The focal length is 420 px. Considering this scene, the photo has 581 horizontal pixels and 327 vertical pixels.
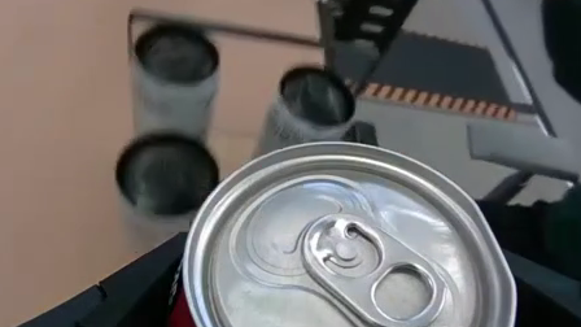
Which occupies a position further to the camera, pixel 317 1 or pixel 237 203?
pixel 317 1

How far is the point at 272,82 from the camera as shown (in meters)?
0.60

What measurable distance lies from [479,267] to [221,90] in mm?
510

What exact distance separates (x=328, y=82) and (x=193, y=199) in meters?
0.13

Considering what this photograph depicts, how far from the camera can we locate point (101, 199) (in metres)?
0.45

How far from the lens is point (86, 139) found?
461mm

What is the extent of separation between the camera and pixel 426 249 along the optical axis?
82 millimetres

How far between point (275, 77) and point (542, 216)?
429 millimetres

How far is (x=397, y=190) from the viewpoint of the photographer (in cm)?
9.0

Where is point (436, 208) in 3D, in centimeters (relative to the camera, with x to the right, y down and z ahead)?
(3.1, 0.9, 8.8)

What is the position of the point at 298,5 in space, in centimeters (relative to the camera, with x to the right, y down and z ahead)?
(1.4, -26.4, 71.5)

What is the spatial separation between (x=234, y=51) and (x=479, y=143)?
403 millimetres

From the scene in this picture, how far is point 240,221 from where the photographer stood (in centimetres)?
8.3

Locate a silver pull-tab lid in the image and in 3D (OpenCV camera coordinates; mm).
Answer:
(350, 282), at (11, 21, 75)

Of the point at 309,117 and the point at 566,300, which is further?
the point at 309,117

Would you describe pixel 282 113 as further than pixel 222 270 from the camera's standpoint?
Yes

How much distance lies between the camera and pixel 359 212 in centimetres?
8.6

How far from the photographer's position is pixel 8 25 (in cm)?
50.5
